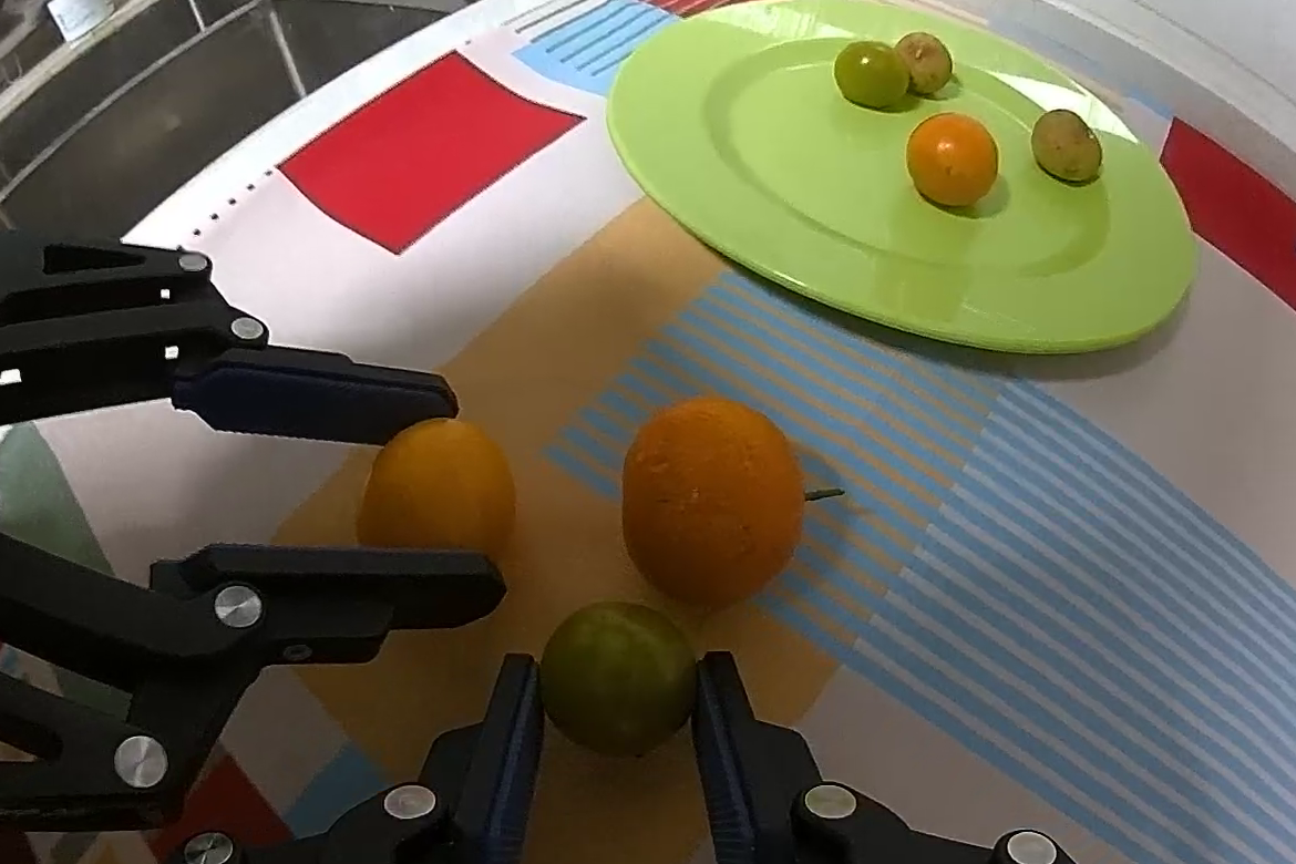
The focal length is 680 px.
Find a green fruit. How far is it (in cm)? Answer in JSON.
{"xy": [617, 677], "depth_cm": 10.7}
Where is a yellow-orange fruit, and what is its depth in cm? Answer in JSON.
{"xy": [441, 494], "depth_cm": 12.5}
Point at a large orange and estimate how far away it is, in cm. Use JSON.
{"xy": [708, 500], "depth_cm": 11.8}
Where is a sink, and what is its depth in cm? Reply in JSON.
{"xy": [184, 60], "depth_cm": 41.4}
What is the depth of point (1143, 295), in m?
0.154
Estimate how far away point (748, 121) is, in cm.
21.8
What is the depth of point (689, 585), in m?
0.124
